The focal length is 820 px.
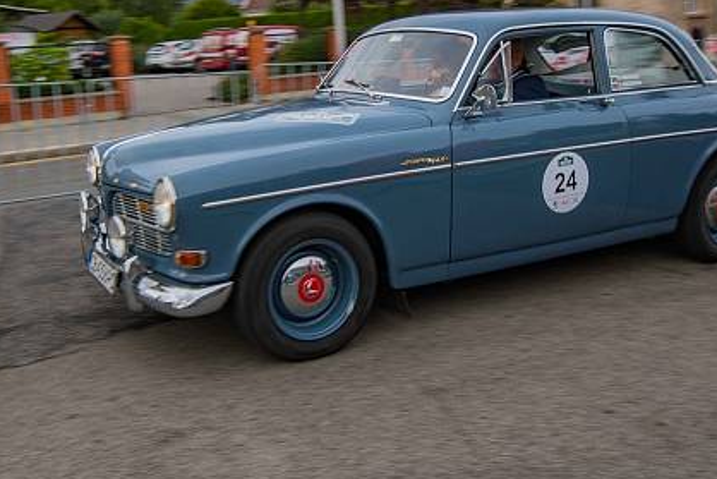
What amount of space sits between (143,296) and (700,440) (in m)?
2.61

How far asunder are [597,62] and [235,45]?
27252 millimetres

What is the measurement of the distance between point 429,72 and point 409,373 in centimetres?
182

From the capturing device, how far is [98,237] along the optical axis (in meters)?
4.74

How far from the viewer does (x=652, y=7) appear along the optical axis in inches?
1212

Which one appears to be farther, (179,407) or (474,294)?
(474,294)

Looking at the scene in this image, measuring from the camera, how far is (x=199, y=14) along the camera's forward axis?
4259 centimetres

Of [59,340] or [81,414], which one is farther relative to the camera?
[59,340]

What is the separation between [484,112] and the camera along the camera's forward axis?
187 inches

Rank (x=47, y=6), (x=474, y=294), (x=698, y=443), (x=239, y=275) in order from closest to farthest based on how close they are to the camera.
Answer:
1. (x=698, y=443)
2. (x=239, y=275)
3. (x=474, y=294)
4. (x=47, y=6)

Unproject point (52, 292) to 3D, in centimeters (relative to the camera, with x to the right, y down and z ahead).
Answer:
(-213, 37, 569)

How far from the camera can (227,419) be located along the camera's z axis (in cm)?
379

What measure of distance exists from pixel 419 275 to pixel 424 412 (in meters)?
1.01

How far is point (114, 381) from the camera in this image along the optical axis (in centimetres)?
424

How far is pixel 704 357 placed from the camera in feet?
14.3

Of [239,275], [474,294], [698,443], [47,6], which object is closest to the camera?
[698,443]

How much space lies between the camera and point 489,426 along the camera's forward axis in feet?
12.0

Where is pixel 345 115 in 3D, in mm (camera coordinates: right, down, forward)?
(-76, -709, 4673)

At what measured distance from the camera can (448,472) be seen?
3.31 metres

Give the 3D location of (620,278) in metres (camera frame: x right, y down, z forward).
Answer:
(1.73, 0.25, 5.65)

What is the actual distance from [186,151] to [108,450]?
1535 mm

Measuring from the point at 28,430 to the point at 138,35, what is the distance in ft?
130
